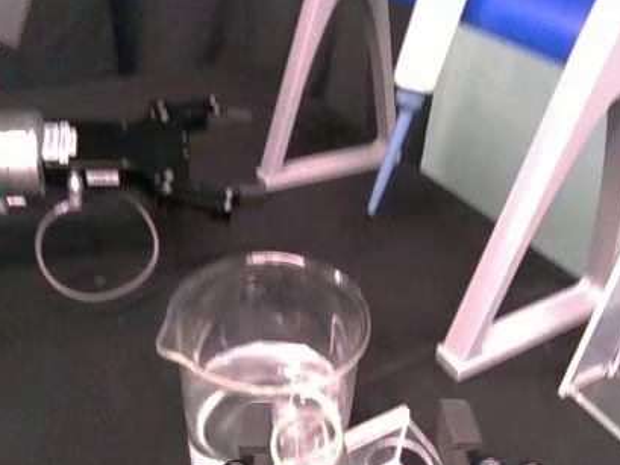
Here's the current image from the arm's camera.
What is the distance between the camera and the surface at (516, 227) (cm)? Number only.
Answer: 35.8
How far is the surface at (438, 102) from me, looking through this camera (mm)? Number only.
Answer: 1008
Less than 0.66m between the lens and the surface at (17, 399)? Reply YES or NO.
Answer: YES
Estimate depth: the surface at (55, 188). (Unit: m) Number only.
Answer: 0.410
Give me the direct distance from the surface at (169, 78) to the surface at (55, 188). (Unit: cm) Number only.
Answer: 46.2
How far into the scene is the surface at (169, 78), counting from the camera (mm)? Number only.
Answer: 832
